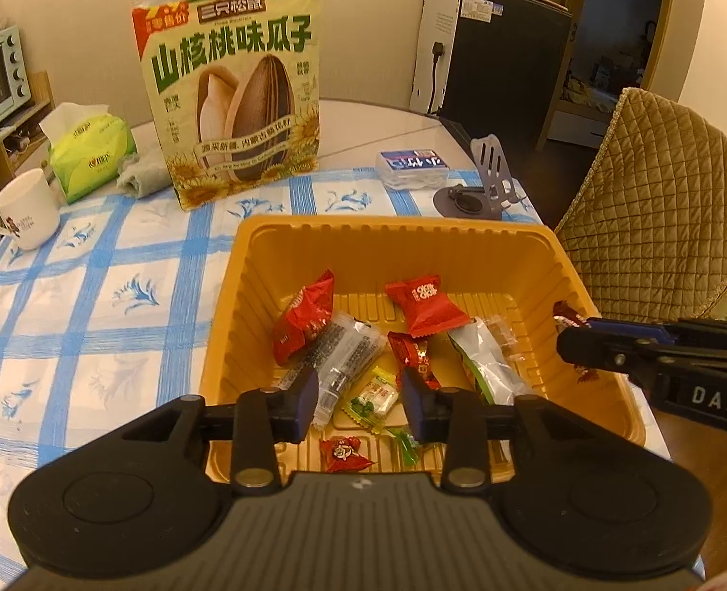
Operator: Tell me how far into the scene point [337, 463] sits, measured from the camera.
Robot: Approximately 212 mm
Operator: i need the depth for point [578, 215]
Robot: Approximately 711 mm
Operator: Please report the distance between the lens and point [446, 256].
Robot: Approximately 301 mm
